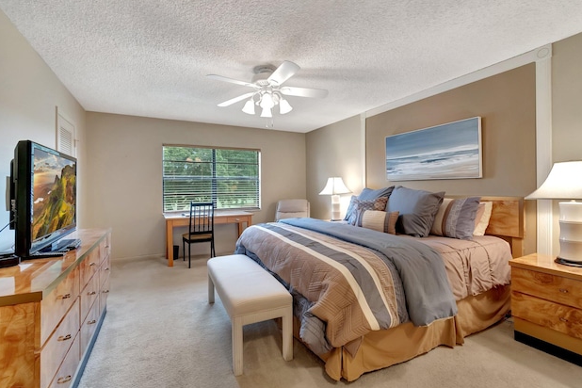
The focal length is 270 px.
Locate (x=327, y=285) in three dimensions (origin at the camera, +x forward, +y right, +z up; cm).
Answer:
(167, 22, -57)

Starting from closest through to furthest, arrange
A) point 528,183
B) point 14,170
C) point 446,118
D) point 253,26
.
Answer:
1. point 14,170
2. point 253,26
3. point 528,183
4. point 446,118

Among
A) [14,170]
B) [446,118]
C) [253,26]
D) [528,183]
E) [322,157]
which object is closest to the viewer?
[14,170]

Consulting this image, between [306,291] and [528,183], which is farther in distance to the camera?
[528,183]

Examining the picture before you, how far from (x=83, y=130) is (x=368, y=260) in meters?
4.42

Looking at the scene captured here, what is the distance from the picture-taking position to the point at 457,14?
1865 mm

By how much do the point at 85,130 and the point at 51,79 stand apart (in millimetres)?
1607

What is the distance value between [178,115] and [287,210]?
255 cm

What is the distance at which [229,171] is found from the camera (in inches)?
208

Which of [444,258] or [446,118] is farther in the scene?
[446,118]

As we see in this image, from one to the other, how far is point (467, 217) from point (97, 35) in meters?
3.52

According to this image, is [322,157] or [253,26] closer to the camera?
[253,26]

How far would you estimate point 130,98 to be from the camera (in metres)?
3.56

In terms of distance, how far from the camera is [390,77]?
9.68 ft

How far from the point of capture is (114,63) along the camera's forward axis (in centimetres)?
256

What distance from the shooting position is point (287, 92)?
101 inches

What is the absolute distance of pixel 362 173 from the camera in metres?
4.35

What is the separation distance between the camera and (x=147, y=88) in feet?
10.5

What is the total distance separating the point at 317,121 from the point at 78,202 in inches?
152

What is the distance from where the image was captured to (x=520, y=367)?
181cm

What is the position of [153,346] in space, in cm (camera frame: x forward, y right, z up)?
(209, -107, -118)

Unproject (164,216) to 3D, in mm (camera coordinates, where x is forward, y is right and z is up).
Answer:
(4578, -2152, -376)

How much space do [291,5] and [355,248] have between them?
174 cm
